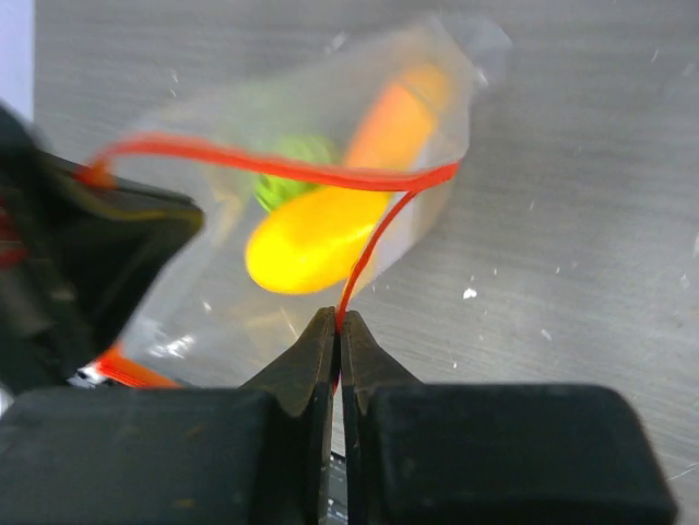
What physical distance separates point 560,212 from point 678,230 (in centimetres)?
7.3

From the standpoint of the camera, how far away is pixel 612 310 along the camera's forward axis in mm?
306

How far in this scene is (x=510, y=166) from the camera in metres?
0.323

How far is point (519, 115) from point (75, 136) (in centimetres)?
50.6

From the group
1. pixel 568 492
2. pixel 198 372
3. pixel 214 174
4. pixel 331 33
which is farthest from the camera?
pixel 198 372

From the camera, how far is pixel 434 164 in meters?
0.339

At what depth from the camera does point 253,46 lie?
0.401 m

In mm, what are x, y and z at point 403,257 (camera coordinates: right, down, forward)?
(51, -8, 366)

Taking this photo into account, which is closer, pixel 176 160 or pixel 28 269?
pixel 28 269

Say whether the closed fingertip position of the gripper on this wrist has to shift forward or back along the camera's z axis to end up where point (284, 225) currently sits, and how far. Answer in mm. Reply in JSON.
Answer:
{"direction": "forward", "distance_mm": 113}

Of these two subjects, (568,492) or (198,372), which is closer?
(568,492)

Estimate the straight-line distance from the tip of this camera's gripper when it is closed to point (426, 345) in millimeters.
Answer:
236

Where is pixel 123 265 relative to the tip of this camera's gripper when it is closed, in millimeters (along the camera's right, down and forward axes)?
(-79, -19, 8)

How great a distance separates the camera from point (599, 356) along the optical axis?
12.33 inches

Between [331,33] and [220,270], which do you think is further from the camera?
[220,270]

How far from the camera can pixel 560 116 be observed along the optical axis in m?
0.304

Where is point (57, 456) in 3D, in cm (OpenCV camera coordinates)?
(-2.1, 1.4, 3.1)

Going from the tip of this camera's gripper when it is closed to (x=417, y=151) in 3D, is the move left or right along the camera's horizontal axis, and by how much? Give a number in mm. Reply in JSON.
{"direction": "right", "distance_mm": 58}

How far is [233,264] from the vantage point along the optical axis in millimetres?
445

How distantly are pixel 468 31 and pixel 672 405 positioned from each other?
0.309 m

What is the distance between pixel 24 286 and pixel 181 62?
1.353 ft

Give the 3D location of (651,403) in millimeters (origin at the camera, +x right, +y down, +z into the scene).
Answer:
(220, 97, 303)

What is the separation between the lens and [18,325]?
0.103 metres

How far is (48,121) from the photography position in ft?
1.771

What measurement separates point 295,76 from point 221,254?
19.1cm

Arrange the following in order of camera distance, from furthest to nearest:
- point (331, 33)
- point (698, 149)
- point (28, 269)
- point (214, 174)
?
point (214, 174), point (331, 33), point (698, 149), point (28, 269)

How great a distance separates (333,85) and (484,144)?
0.461 feet
